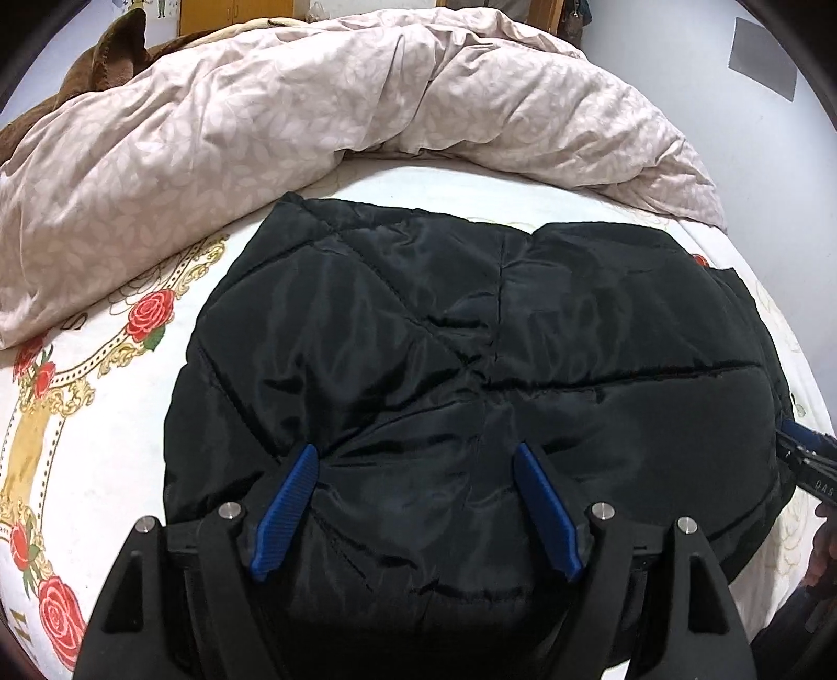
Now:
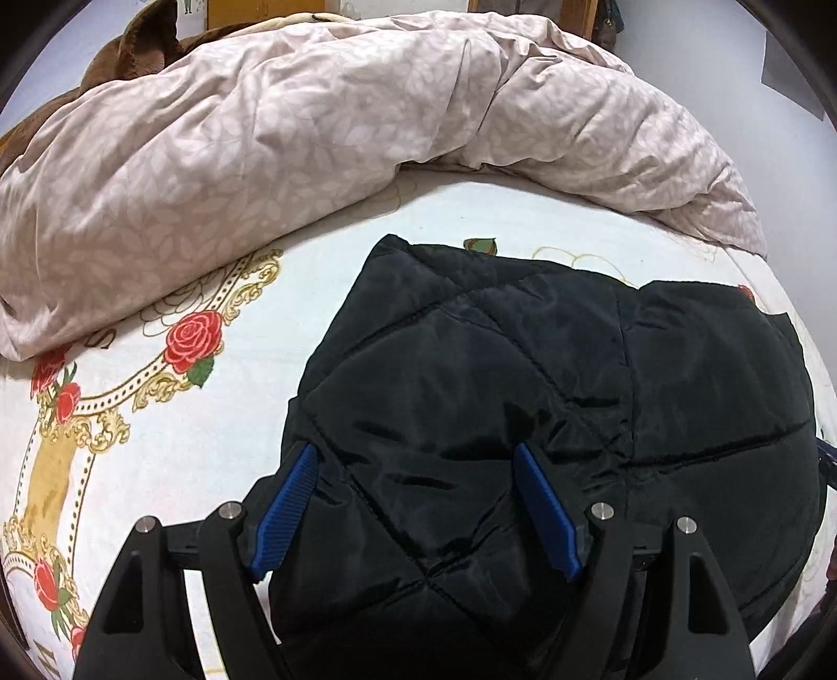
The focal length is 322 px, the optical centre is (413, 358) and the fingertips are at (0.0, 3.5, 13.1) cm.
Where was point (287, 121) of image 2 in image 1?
[230, 121]
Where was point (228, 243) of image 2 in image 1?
[182, 230]
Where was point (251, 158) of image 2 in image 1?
[199, 155]
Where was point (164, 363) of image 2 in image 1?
[125, 335]
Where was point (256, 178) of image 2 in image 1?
[203, 172]
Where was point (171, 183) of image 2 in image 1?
[133, 180]
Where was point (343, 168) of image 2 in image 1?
[280, 159]
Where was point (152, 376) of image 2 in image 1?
[115, 347]
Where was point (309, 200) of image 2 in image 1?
[251, 189]
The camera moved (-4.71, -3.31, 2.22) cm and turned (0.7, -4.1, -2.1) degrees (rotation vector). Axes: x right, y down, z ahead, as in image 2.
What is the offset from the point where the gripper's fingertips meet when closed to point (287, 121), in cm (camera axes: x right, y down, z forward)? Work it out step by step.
In image 1: (230, 121)
Lens distortion: too large to triangulate
Estimated depth ≈ 20.1 cm
Right of the camera ≈ -10.7 cm
Down from the camera ≈ -19.9 cm
From the fingertips = (right, down, depth) - fingertips = (-10.7, -19.9, 20.1) - (0.0, 3.5, 13.1) = (-10.7, -23.4, 7.0) cm
Between the fingers? no
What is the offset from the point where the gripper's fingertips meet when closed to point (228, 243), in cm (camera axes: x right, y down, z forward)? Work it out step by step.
In image 1: (182, 230)
Lens distortion: too large to triangulate
Estimated depth ≈ 24.6 cm
Right of the camera ≈ -17.0 cm
Down from the camera ≈ -10.5 cm
From the fingertips = (right, down, depth) - fingertips = (-17.0, -10.5, 24.6) - (0.0, 3.5, 13.1) = (-17.0, -14.0, 11.5) cm
Between the fingers? no
